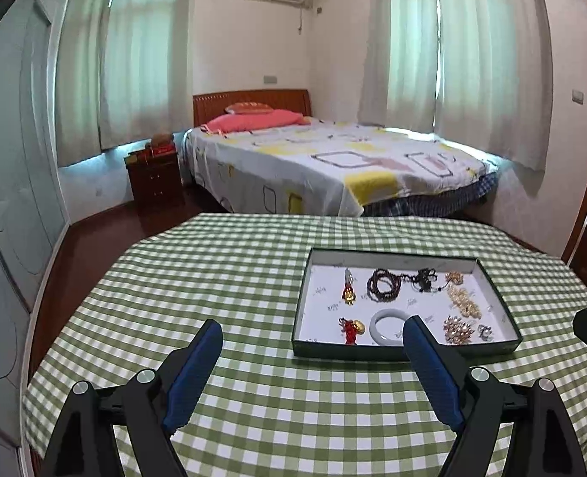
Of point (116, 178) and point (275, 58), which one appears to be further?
point (275, 58)

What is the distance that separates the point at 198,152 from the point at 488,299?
1.960 metres

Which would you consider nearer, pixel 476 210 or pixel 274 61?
pixel 476 210

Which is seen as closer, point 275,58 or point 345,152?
point 345,152

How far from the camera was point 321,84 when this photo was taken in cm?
256.6

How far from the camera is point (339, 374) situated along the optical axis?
27.9cm

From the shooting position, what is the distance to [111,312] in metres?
0.367

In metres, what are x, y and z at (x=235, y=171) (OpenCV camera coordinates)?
(-0.296, -0.339, 1.276)

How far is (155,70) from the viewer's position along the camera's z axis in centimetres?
175.1

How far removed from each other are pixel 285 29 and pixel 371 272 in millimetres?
3078

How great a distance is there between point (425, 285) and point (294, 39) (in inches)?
123.38

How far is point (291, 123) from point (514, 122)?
1.839m

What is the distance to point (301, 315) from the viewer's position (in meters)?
0.356

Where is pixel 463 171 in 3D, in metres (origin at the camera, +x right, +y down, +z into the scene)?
(0.910, -0.379, 1.158)

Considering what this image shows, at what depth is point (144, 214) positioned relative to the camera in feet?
6.498

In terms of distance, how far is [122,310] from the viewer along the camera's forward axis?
14.69 inches

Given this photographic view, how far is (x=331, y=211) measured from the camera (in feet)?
2.511

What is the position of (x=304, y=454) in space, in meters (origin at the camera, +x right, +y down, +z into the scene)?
(0.006, 0.213, 0.193)

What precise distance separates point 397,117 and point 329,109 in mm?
978

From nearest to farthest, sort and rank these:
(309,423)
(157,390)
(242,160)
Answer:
(157,390), (309,423), (242,160)

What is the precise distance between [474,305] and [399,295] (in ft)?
0.458

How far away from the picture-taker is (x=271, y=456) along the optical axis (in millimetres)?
191

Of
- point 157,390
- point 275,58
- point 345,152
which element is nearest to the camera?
point 157,390
